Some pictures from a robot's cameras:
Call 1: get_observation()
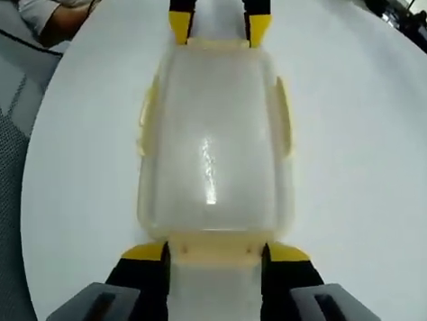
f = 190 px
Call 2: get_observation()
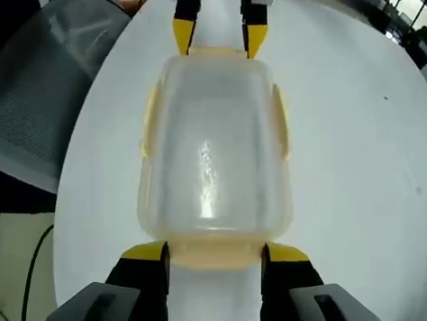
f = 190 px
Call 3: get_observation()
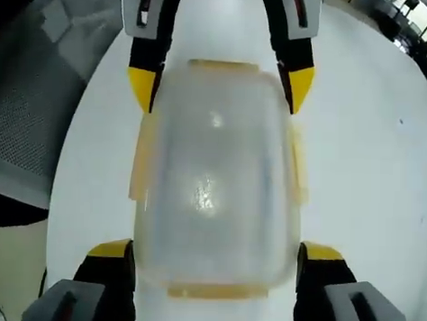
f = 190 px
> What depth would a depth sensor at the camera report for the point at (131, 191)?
7.1 inches
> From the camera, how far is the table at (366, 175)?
8.0 inches
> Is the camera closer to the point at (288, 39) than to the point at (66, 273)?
Yes
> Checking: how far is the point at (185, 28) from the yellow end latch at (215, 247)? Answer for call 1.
7.2 inches
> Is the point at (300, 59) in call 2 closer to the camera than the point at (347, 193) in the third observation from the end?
No
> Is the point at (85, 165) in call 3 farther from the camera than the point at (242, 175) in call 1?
Yes
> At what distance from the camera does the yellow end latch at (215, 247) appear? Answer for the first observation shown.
4.6 inches
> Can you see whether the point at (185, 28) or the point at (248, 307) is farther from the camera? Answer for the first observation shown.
The point at (185, 28)
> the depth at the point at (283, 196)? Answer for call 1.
5.1 inches
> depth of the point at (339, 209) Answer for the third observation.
7.4 inches
